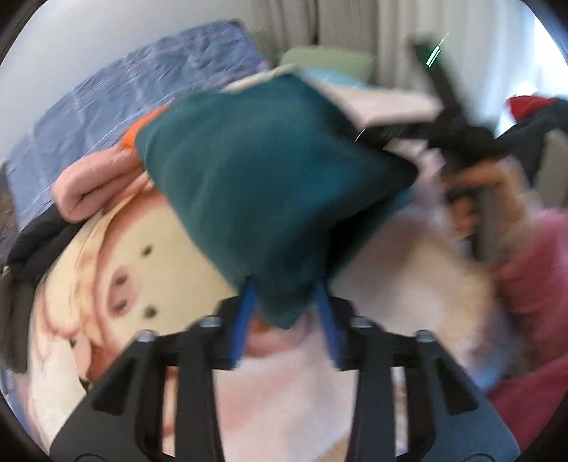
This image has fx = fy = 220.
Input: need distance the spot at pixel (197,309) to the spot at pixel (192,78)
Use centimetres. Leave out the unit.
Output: 104.2
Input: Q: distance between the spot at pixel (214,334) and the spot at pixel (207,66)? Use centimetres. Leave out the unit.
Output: 115.6
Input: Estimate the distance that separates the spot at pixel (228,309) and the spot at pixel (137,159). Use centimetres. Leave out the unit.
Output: 42.1
